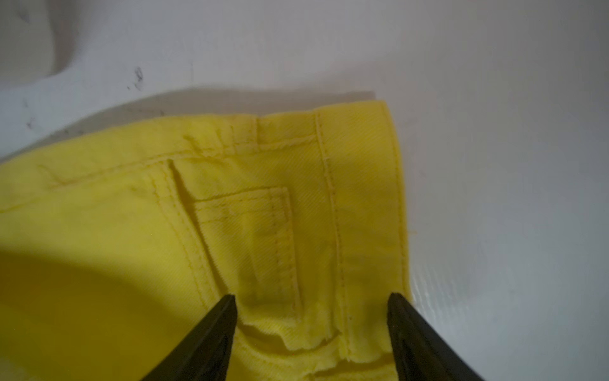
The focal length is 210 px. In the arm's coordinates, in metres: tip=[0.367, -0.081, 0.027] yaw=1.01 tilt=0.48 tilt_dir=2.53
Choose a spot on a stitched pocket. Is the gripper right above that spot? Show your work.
Stitched pocket: at (244, 237)
Spot straight below the gripper: (309, 305)
Gap right in the picture ≈ -0.030 m
Gap up in the picture ≈ 0.029 m
Picture right, in the arm's axes = (cos(yaw), sin(yaw)) = (cos(1.01), sin(1.01)) = (0.532, 0.847)
Picture up, in the arm's axes = (-sin(yaw), cos(yaw)) = (-0.847, 0.532)
Move = gap right × picture right + gap up × picture up = -0.030 × (0.532, 0.847) + 0.029 × (-0.847, 0.532) = (-0.041, -0.010) m
Goal = tip + move = (0.367, -0.081) + (-0.041, -0.010) = (0.326, -0.091) m
Length of the move = √((-0.041)² + (-0.010)²) = 0.042 m
Lined up (within 0.02 m)? 0.042 ≥ 0.02, so no
